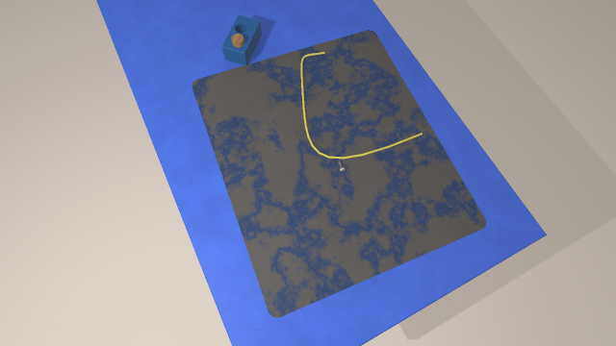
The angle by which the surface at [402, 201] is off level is 0°.
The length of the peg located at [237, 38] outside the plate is 0.011 m.
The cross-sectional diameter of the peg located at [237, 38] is 0.024 m.
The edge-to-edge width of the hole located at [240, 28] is 0.024 m.
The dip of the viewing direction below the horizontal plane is 69°.
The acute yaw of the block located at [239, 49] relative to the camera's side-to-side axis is 72°.
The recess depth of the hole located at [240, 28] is 0.013 m.
